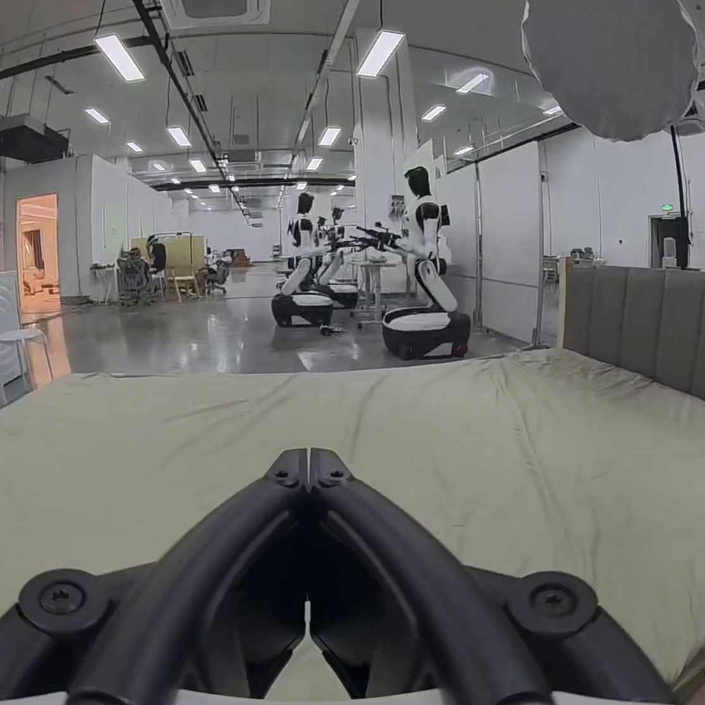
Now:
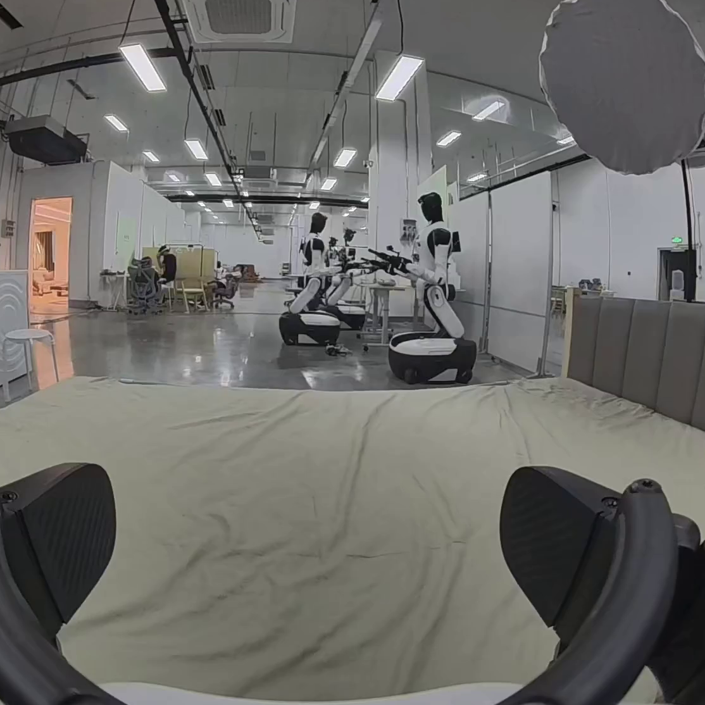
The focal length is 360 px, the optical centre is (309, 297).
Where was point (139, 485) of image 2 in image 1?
[133, 481]
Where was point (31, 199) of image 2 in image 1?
[16, 199]
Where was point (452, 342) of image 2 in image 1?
[445, 316]
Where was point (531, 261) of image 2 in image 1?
[522, 232]
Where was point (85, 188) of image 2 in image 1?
[70, 184]
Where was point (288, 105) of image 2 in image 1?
[270, 86]
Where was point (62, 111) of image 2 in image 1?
[41, 108]
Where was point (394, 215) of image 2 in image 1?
[382, 191]
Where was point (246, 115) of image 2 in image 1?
[228, 99]
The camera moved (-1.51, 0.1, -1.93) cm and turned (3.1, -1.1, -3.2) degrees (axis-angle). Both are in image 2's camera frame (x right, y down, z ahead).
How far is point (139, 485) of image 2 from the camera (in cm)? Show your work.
Same point in image 1: (133, 481)
Lens distortion: too large to triangulate
Estimated depth ≈ 54.5 cm
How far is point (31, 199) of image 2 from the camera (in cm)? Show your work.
Same point in image 1: (16, 199)
Lens distortion: too large to triangulate
Estimated depth ≈ 612.4 cm
